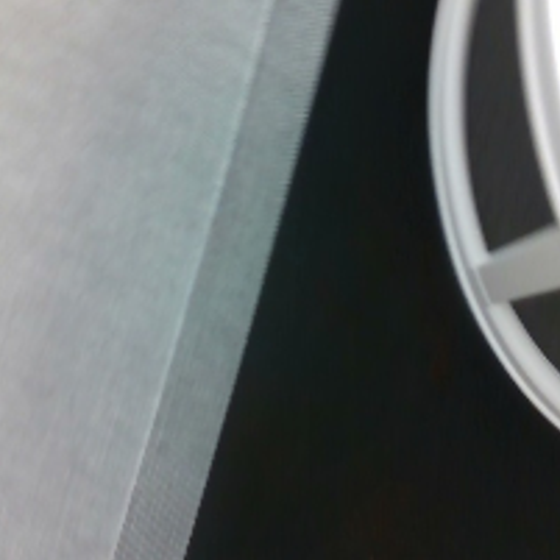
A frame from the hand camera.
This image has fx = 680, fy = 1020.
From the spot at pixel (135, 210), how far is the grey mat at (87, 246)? 35 mm
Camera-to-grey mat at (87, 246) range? 455 mm
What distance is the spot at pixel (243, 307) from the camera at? 456 mm
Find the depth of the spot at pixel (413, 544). 451 mm
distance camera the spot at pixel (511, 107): 457 mm
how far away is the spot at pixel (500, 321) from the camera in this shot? 438 mm
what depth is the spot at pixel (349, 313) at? 459 mm
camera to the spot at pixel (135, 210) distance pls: 458 mm
